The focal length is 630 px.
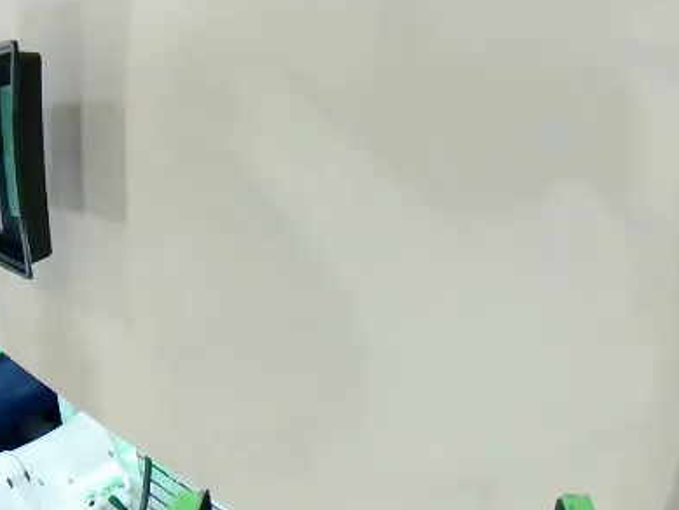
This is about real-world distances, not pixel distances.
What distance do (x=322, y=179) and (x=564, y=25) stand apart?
0.161m

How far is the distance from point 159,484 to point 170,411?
376 millimetres

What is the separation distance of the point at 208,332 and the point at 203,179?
0.112 metres

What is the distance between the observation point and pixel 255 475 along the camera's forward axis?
17.53 inches

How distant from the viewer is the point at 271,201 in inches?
15.13

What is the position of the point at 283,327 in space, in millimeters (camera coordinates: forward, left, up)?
(397, 36, -46)

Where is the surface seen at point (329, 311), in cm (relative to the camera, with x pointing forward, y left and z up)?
(37.0, 0.6, -3.4)

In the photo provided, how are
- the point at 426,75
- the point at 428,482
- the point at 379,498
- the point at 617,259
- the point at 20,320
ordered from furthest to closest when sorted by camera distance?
the point at 20,320, the point at 379,498, the point at 428,482, the point at 426,75, the point at 617,259

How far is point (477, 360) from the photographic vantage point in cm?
31.1

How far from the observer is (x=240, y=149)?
39.4 centimetres

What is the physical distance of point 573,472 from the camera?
0.933 ft

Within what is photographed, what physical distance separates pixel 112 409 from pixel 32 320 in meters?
0.180

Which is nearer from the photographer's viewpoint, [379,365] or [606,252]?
[606,252]

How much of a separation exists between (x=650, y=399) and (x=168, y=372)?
0.373 metres

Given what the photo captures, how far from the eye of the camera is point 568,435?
283mm

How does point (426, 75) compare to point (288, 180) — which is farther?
point (288, 180)

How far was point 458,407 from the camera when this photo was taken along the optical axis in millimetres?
323

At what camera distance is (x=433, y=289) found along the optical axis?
32.1cm

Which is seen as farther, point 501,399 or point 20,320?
point 20,320

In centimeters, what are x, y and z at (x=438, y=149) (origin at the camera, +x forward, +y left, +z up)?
(30.5, -4.9, 5.3)

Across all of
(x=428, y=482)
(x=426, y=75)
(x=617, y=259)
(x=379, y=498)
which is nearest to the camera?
(x=617, y=259)

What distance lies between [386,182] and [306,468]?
207 mm

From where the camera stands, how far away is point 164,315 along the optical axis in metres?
0.481
